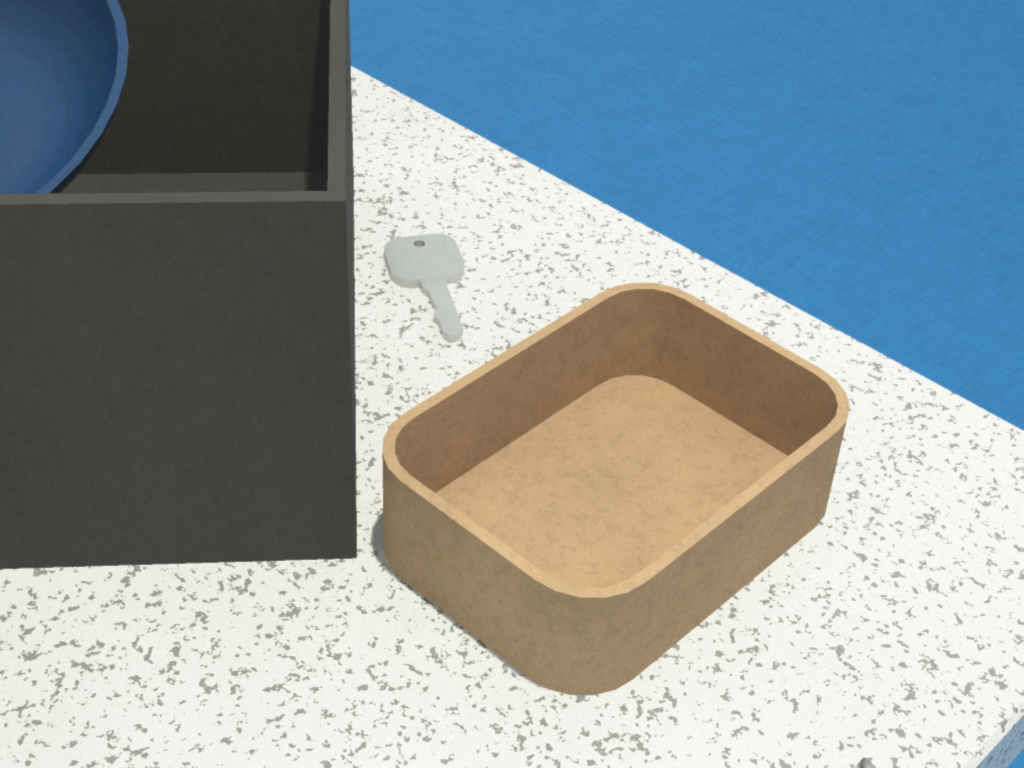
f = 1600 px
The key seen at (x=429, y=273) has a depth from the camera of 22 inches.
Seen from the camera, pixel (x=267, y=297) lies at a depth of 15 inches.
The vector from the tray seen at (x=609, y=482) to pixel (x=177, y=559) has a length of 5 inches.
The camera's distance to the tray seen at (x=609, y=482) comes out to 19 inches.
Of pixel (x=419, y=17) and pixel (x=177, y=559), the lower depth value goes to pixel (x=177, y=559).
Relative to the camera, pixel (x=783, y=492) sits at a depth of 17 inches.
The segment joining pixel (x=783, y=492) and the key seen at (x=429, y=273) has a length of 7 inches.
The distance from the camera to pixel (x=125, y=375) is 16 inches.
